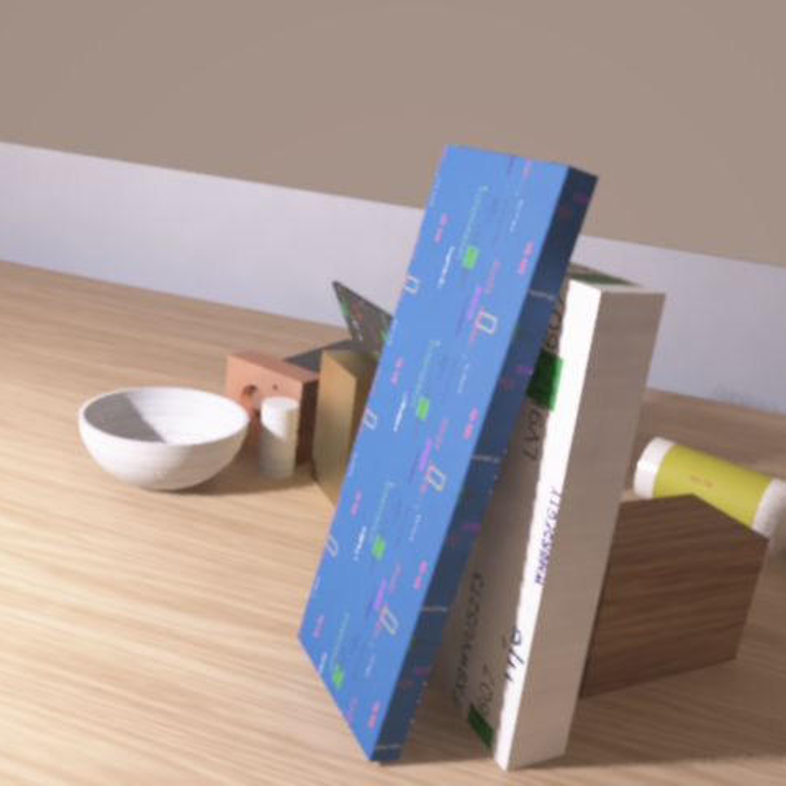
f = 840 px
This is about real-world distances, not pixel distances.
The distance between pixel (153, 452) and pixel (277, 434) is 10cm.
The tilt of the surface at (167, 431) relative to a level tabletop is 52 degrees.
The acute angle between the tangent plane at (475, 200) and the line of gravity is 11 degrees.
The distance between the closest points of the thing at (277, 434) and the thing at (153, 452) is 1cm.
